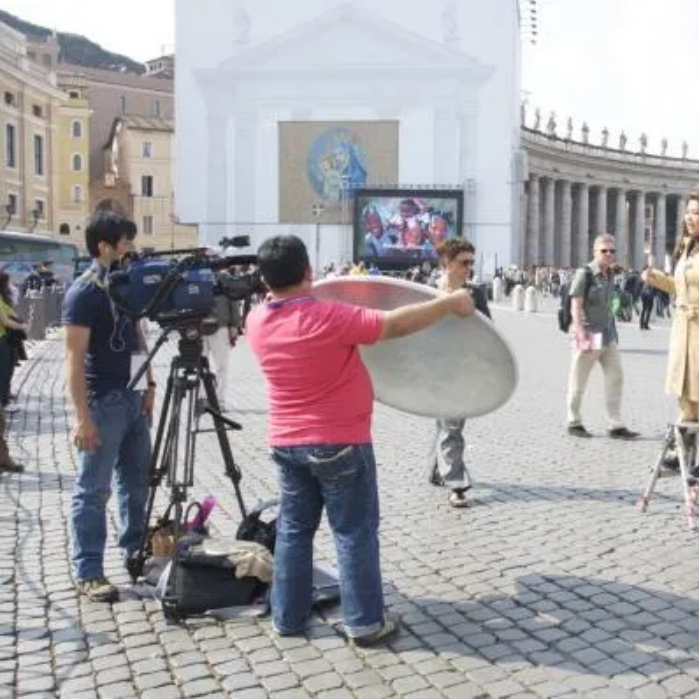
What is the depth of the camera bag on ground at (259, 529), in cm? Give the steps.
Opposite edges: (271, 499), (271, 553)
True size ~ 26.2 cm
Apparent size = 553 - 499 = 54 px
Focal length ~ 1020 px
Distance from the camera = focal length * true size / apparent size = 1020 * 26.2 / 54 = 494.9 cm
